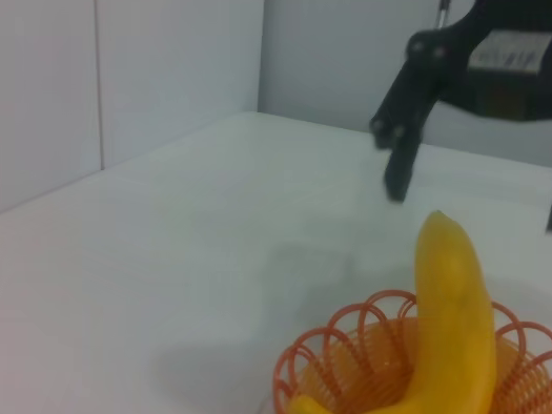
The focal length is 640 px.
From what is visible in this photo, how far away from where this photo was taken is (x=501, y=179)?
2.464ft

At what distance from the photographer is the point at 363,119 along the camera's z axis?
0.92 m

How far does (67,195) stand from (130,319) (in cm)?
21.9

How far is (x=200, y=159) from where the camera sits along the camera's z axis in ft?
2.38

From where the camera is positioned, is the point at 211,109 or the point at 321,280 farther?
the point at 211,109

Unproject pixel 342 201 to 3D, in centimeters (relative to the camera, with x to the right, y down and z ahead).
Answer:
(6.7, -0.6, 64.3)

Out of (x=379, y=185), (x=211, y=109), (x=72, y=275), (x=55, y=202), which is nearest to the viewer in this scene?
(x=72, y=275)

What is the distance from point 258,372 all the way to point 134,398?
0.239 feet

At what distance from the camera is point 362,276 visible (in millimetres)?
497

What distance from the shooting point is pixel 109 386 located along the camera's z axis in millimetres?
354

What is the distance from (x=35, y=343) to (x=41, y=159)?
236 mm

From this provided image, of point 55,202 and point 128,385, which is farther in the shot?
point 55,202

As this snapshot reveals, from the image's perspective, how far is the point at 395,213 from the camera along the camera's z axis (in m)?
0.62

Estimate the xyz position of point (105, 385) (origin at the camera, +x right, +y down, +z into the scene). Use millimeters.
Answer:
(-94, 99, 355)

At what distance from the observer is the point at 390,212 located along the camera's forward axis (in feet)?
2.05

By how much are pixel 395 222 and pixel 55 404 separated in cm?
36.4

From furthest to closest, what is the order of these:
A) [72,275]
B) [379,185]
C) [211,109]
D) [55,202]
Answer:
1. [211,109]
2. [379,185]
3. [55,202]
4. [72,275]

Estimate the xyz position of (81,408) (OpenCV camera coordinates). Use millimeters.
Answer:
(-102, 106, 336)

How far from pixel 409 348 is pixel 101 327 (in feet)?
0.63

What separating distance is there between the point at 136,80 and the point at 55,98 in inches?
4.73

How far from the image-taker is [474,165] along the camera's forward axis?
0.79 m

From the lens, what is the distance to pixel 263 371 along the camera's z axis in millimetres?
377

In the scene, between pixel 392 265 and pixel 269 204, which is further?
pixel 269 204
